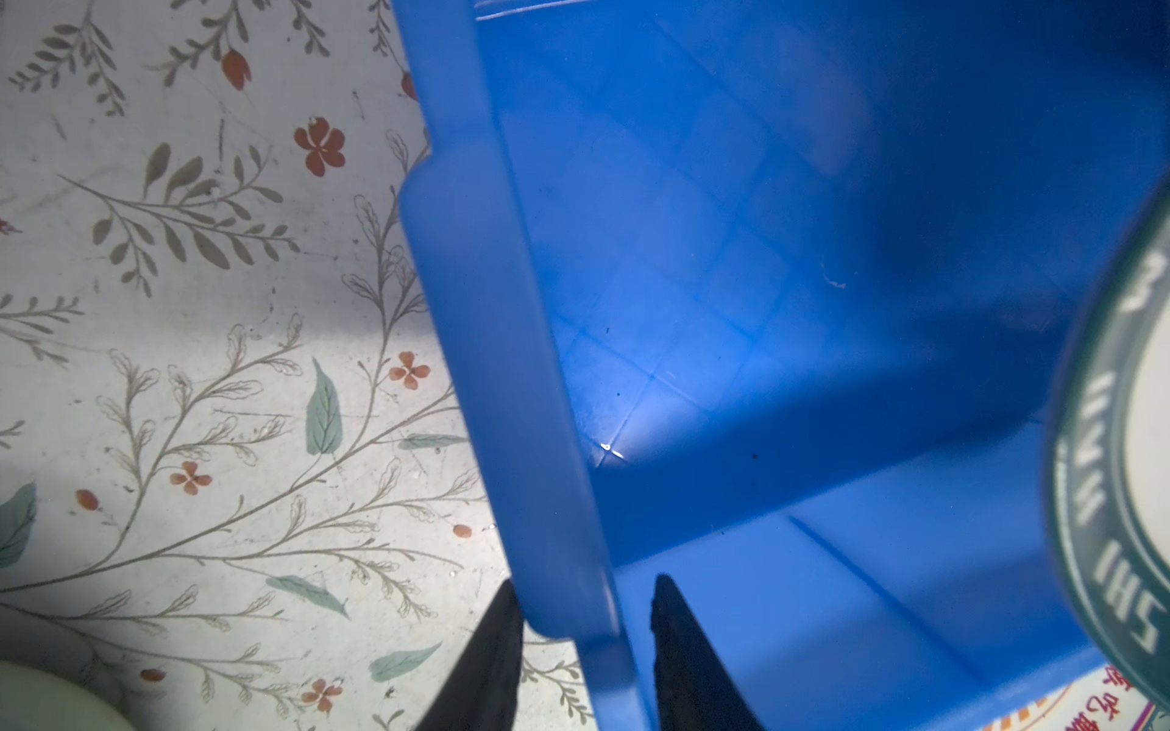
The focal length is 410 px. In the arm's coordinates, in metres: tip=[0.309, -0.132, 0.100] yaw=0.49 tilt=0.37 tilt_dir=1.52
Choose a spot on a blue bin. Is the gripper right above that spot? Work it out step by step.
Blue bin: at (765, 224)
Where the gripper would land: (581, 603)
Error right in the picture ≈ 0.096 m
Error up in the picture ≈ 0.094 m
Picture right, in the arm's axes = (cos(yaw), sin(yaw)) = (cos(0.49), sin(0.49)) = (0.882, 0.471)
Picture up, in the arm's axes = (-sin(yaw), cos(yaw)) = (-0.471, 0.882)
Move = error right × picture right + error up × picture up = 0.096 × (0.882, 0.471) + 0.094 × (-0.471, 0.882) = (0.040, 0.128) m
Target = tip + move = (0.309, -0.132) + (0.040, 0.128) = (0.349, -0.004) m
Length of the move = √(0.040² + 0.128²) = 0.134 m
Lined up (within 0.02 m)? 0.134 ≥ 0.02, so no
